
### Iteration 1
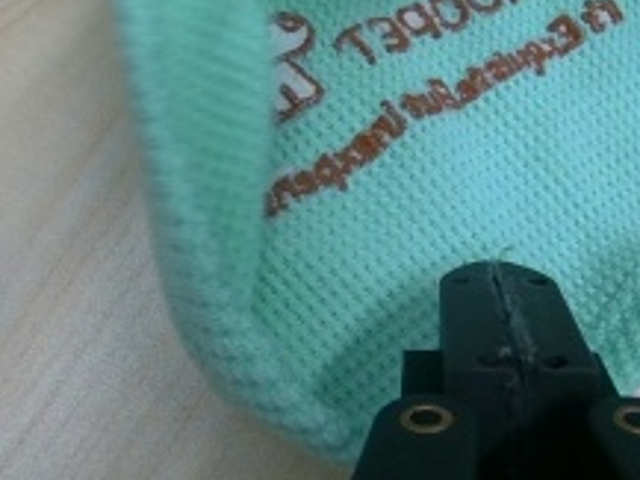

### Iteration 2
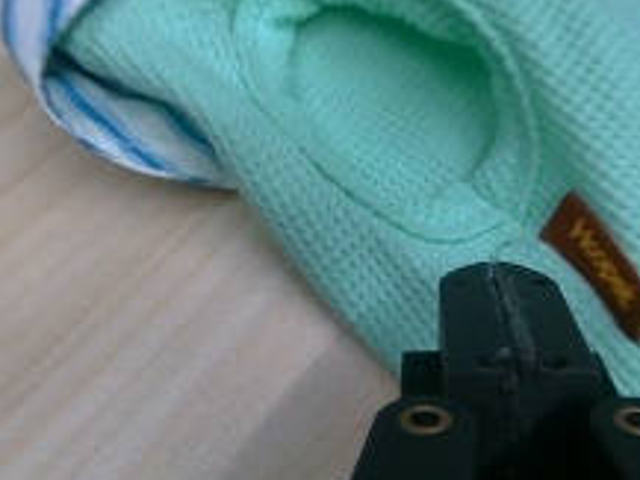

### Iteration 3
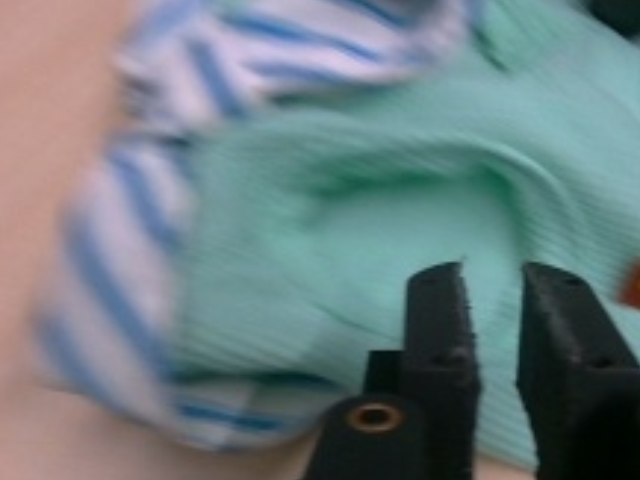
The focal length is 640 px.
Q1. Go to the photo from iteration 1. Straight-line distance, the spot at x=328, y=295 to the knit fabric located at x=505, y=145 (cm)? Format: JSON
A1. {"value_cm": 5.1}

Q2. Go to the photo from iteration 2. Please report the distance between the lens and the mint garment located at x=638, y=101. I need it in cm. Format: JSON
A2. {"value_cm": 12.4}

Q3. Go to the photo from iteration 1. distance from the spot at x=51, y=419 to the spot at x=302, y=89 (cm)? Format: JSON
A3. {"value_cm": 6.6}

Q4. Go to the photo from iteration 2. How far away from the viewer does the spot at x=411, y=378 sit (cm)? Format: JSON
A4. {"value_cm": 8.3}

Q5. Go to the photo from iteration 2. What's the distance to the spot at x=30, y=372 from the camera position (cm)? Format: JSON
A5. {"value_cm": 13.8}

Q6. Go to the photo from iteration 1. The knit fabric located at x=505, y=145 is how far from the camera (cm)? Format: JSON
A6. {"value_cm": 12.2}

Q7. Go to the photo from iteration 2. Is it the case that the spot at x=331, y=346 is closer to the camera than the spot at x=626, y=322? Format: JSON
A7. {"value": false}

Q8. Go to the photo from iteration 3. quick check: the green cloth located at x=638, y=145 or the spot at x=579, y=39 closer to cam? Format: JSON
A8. {"value": "green cloth located at x=638, y=145"}

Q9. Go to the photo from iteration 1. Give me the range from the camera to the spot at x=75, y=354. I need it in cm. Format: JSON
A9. {"value_cm": 11.2}

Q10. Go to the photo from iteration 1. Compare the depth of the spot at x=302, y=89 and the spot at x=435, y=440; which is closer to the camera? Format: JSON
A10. {"value": "spot at x=435, y=440"}

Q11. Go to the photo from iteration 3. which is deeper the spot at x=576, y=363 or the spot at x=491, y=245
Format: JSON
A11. {"value": "spot at x=491, y=245"}

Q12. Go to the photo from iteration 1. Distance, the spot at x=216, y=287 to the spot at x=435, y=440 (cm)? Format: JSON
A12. {"value_cm": 4.1}

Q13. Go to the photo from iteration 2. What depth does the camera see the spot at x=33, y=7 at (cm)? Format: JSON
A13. {"value_cm": 14.4}

